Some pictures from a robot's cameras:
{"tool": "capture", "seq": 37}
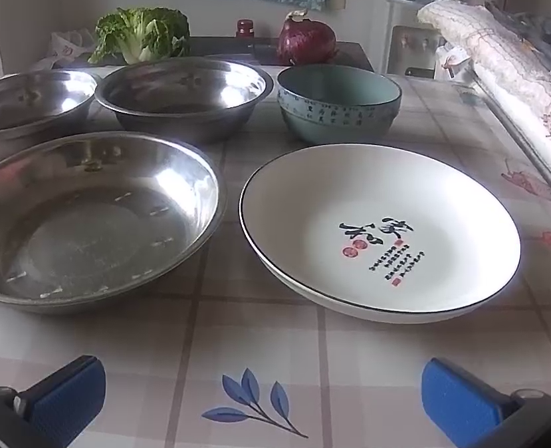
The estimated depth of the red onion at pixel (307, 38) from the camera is 75 centimetres.
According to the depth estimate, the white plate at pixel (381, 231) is 34 centimetres from the camera.
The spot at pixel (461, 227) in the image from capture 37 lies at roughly 34 centimetres from the camera.
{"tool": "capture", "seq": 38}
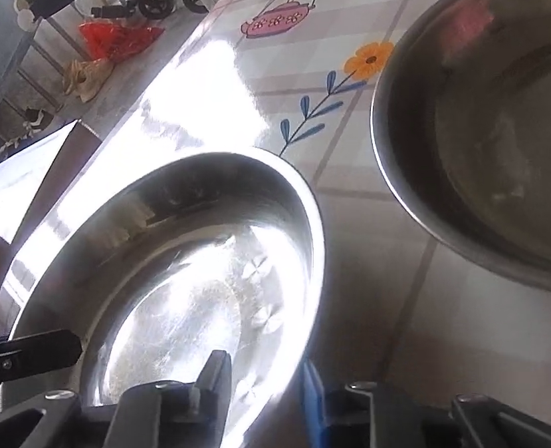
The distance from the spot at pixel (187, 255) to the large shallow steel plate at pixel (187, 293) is 2 centimetres.
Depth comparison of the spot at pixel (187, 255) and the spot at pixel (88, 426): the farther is the spot at pixel (187, 255).
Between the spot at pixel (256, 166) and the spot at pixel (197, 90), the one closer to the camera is the spot at pixel (256, 166).
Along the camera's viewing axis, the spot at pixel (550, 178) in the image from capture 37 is 46 centimetres out.
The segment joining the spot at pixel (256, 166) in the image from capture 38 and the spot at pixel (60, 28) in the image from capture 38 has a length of 240 centimetres.
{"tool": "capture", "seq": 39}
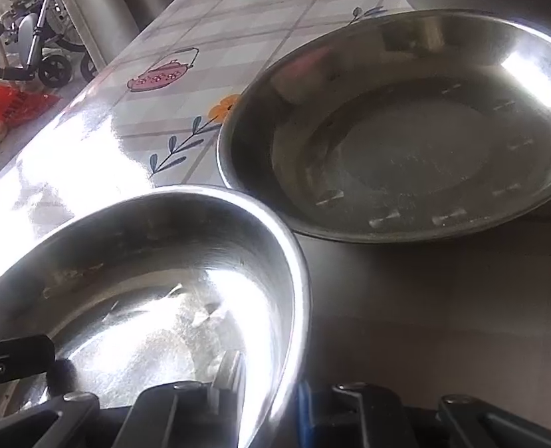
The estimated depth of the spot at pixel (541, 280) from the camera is 18 centimetres.
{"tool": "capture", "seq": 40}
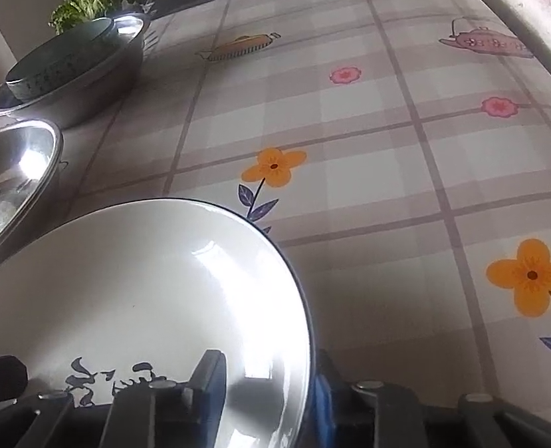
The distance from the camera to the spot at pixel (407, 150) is 25 centimetres.
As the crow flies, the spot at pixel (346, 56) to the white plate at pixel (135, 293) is 24 centimetres.
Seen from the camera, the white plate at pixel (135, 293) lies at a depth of 20 centimetres.
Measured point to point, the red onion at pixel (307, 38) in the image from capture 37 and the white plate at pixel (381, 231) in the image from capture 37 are 51 centimetres apart.
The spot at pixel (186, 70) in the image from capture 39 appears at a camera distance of 44 centimetres.
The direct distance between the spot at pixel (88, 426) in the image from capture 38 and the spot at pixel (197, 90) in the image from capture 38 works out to 34 centimetres.
